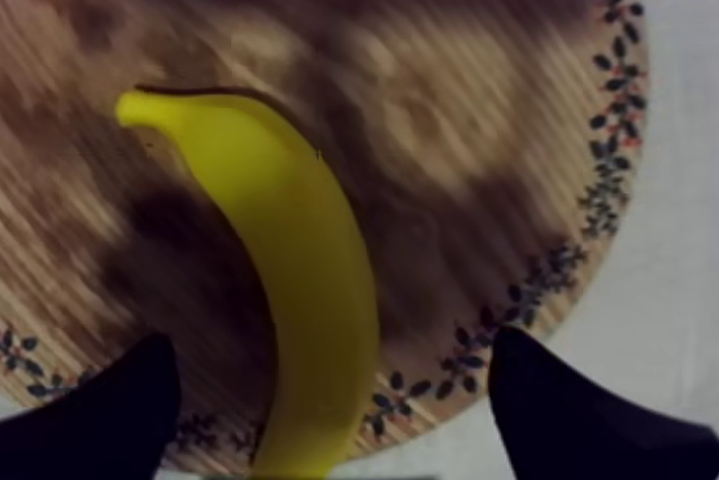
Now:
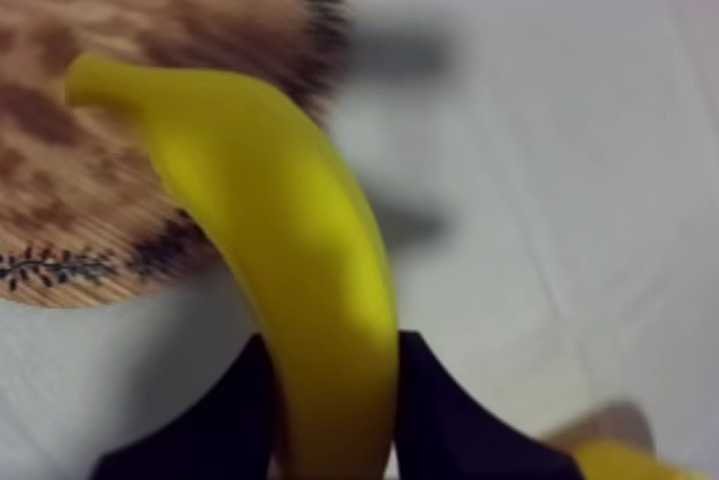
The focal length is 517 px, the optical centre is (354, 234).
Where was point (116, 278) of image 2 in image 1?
[213, 448]
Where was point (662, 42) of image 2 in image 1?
out of view
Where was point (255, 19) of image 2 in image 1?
[531, 160]
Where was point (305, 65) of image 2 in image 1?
[569, 253]
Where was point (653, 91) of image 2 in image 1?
out of view
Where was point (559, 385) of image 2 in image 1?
out of view
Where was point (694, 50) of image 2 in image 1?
out of view
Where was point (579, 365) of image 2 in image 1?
out of view
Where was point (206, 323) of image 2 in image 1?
out of view
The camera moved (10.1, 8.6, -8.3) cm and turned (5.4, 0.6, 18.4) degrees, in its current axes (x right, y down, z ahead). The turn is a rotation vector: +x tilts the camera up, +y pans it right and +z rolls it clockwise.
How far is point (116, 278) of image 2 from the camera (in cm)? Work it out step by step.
Match in image 1: (213, 448)
Lens distortion: too large to triangulate
Depth by eye ≈ 25.0 cm
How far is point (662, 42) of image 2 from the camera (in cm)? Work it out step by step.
Match in image 1: out of view, so can't triangulate
Depth by eye ≈ 30.8 cm
